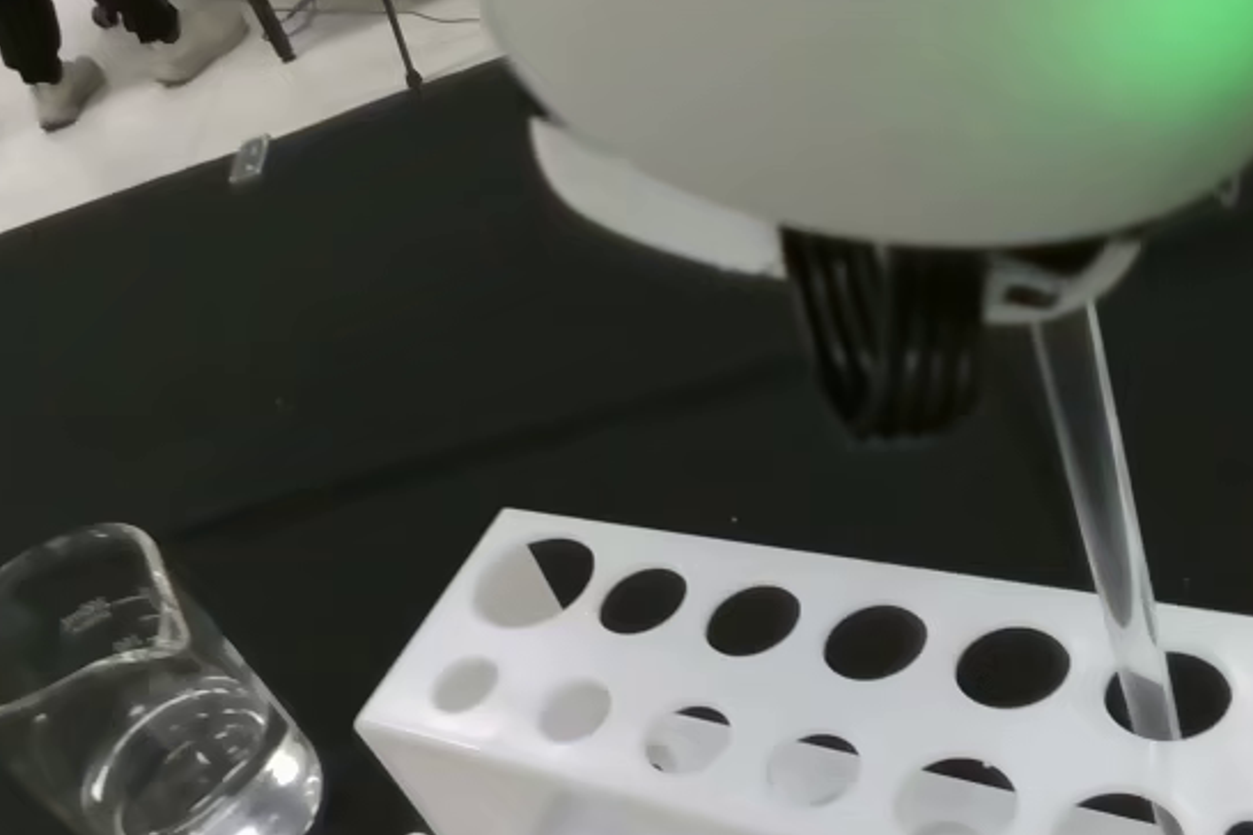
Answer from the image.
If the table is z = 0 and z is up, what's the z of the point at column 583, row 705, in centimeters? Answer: 8.1 centimetres
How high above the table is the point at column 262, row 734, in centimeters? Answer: 3.3 centimetres
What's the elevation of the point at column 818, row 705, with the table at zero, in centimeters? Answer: 8.8 centimetres
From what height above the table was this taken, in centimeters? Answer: 30.9 centimetres
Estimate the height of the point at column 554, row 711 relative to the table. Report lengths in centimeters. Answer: 8.5 centimetres
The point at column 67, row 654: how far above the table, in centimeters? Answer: 6.4 centimetres
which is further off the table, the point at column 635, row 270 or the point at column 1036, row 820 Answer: the point at column 1036, row 820
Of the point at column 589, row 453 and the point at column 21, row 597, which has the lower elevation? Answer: the point at column 589, row 453
